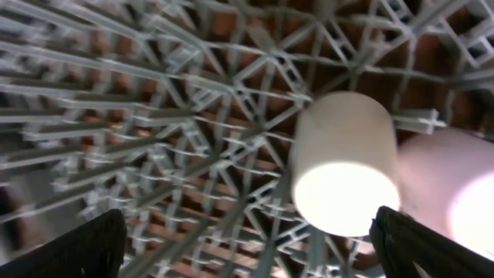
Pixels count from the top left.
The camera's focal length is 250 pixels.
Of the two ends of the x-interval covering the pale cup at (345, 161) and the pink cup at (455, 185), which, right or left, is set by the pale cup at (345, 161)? Left
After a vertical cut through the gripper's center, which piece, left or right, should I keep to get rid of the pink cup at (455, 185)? Left
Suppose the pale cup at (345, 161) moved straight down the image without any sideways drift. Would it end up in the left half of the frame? No
